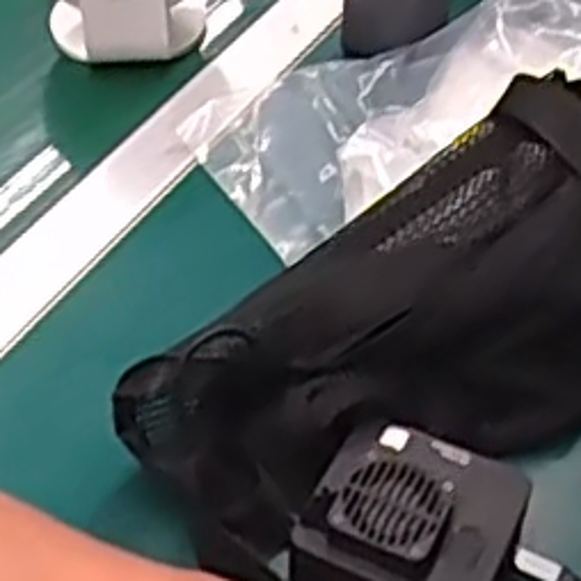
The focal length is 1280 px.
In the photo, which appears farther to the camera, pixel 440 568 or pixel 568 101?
pixel 568 101

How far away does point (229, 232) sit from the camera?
64.5 cm

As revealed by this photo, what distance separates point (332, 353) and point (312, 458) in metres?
0.043

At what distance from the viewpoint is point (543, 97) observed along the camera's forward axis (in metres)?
0.577

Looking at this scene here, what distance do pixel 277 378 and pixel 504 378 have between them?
103 millimetres

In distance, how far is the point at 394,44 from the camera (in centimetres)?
71.9

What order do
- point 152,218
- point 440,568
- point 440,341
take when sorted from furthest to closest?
point 152,218 → point 440,341 → point 440,568

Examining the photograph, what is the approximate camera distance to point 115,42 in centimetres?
70.0

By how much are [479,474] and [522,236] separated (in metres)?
0.104

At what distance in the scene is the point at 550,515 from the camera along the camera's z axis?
0.546 metres

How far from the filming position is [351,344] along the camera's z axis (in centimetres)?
52.9

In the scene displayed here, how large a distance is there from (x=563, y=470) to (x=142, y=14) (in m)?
0.328

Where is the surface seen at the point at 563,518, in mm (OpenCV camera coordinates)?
(116, 96, 547)

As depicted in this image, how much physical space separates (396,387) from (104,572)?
0.196 meters

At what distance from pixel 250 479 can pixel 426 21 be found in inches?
12.63

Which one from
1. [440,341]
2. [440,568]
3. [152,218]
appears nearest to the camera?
[440,568]

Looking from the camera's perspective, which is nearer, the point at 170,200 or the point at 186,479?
the point at 186,479

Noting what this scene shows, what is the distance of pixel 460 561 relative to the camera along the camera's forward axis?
0.492m

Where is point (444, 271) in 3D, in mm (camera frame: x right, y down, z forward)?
(66, -8, 542)

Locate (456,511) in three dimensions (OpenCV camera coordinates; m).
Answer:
(0.065, 0.086, 0.508)

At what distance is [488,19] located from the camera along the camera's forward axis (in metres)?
0.716

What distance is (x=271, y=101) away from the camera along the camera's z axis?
675 millimetres

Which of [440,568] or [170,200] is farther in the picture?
[170,200]
